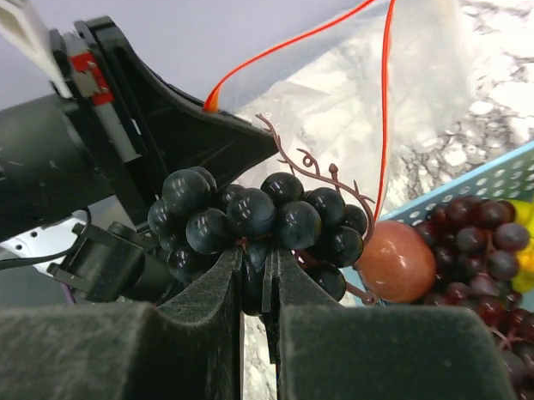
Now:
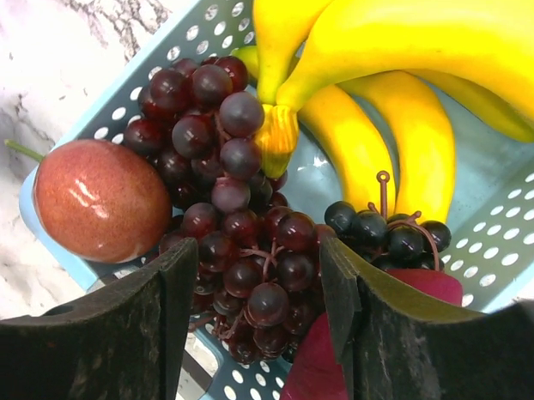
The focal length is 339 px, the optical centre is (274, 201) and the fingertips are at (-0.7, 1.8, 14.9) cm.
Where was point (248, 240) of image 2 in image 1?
[494, 320]
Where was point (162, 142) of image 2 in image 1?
[437, 240]
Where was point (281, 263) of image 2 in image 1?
[517, 348]
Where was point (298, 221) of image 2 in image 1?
out of view
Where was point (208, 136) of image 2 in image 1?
[483, 243]
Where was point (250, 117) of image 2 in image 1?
[520, 239]
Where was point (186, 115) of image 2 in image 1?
[467, 227]
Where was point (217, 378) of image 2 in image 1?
out of view
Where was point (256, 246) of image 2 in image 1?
[496, 328]
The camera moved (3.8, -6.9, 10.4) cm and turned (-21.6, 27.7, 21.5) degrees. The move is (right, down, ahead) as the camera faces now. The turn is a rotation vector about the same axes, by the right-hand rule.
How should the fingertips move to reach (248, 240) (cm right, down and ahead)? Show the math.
Same point in image 1: (494, 320)
Lens distortion: small
With the camera's turn undone = (494, 320) rotated by (21.6, -27.7, -21.5) degrees = (305, 136)
Shift in y = 136 - 240 = -104 px
Pixels from centre = 136 - 201 = -65 px
Depth = (focal length * move down - pixels from centre * move ahead) / shift = (339 * (-6.9) - (-65) * 10.4) / (-104) = (-2339.1 - (-676)) / (-104) = -1663.1 / (-104) = 16.0 cm
Right of the camera = (x - centre x) * depth / focal length = (248 - 274) * 16.0 / 339 = -1.2 cm
Down from the camera = (y - centre y) * depth / focal length = (240 - 201) * 16.0 / 339 = 1.8 cm
Offset = (right, down, depth) - fingertips = (-1.2, 1.8, 16.0) - (-0.7, 1.8, 14.9) = (-0.5, 0.0, 1.1) cm
Between the fingers? maybe
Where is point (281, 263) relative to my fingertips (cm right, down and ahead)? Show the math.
Same point in image 1: (517, 348)
Lens distortion: small
With the camera's turn undone = (517, 348) rotated by (21.6, -27.7, -21.5) degrees = (324, 150)
Shift in y = 150 - 263 = -113 px
Pixels from centre = 150 - 201 = -51 px
Depth = (focal length * move down - pixels from centre * move ahead) / shift = (339 * (-6.9) - (-51) * 10.4) / (-113) = (-2339.1 - (-530.4)) / (-113) = -1808.7 / (-113) = 16.0 cm
Right of the camera = (x - centre x) * depth / focal length = (281 - 274) * 16.0 / 339 = 0.3 cm
Down from the camera = (y - centre y) * depth / focal length = (263 - 201) * 16.0 / 339 = 2.9 cm
Offset = (right, down, depth) - fingertips = (0.3, 2.9, 16.0) - (-0.7, 1.8, 14.9) = (1.0, 1.1, 1.1) cm
Between the fingers? maybe
